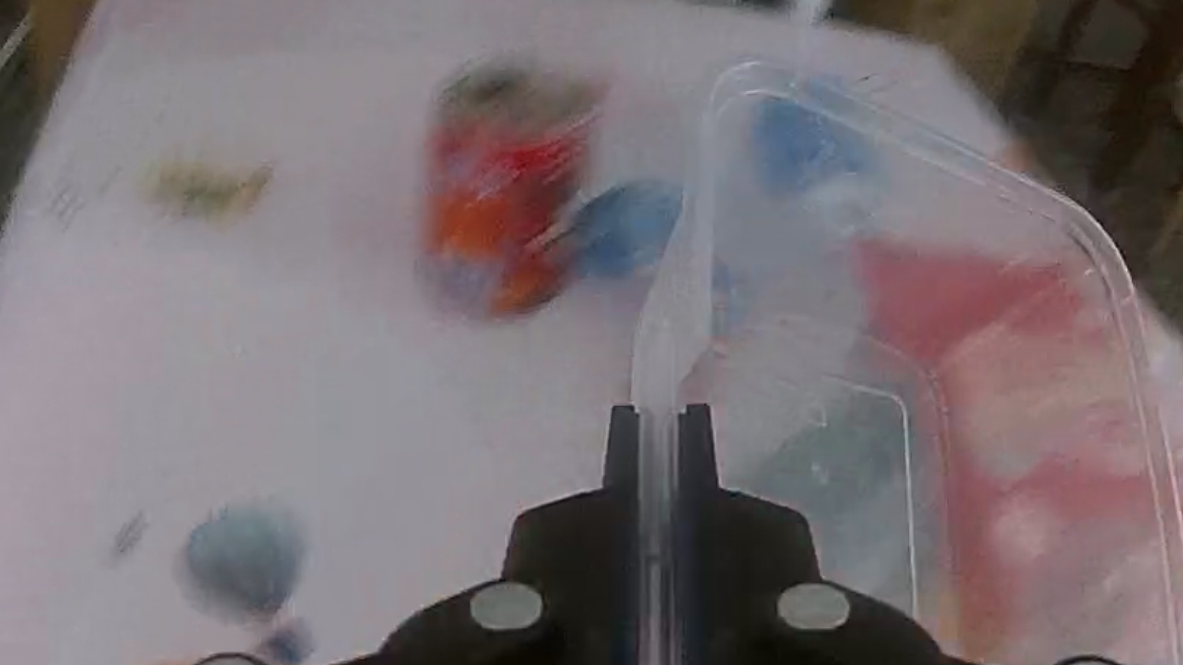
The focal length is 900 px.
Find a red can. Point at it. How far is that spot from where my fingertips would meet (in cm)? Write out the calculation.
Where the fingertips would meet: pixel (661, 447), depth ≈ 13.1 cm
Red can: pixel (514, 131), depth ≈ 33.1 cm
Forward = object depth - fingertip depth = 33.1 - 13.1 = 20.0 cm
Right of the fingertips ≈ -5.5 cm
Down from the fingertips ≈ -6.5 cm
Distance = sqrt(forward^2 + right^2 + down^2) = sqrt(20.0^2 + (-5.5)^2 + (-6.5)^2) = 21.7 cm
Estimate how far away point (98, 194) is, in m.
0.38
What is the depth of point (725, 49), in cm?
62.0
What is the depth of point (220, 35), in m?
0.51
